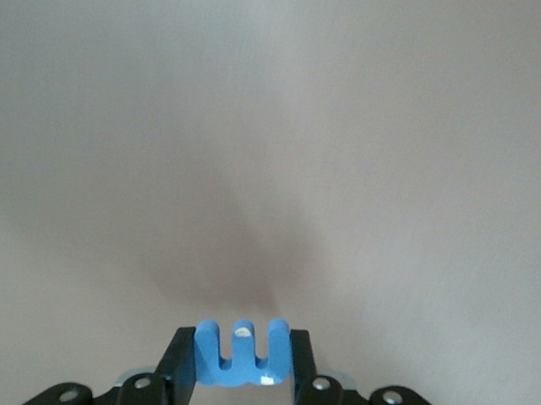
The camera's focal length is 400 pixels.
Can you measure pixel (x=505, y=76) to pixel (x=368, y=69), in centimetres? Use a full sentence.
Between pixel (x=505, y=76) and pixel (x=368, y=69), the distance is 6.2 centimetres.

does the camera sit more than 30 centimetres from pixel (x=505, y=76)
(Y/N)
N

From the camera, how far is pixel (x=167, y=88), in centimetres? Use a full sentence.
The range from the camera to pixel (x=167, y=88) is 19.4 centimetres.

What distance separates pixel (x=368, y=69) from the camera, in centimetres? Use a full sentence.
Pixel (x=368, y=69) has a depth from the camera of 18.9 centimetres.

